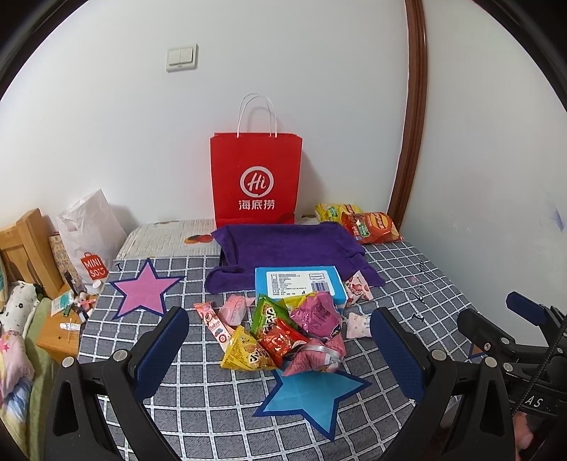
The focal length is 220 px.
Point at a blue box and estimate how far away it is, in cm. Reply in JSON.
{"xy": [274, 282], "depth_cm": 37.4}
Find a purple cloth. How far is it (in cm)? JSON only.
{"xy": [248, 247], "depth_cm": 54.9}
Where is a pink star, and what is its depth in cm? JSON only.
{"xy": [142, 292], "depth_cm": 39.2}
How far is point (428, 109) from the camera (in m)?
0.537
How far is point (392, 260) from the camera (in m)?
0.543
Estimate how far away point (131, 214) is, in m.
0.601
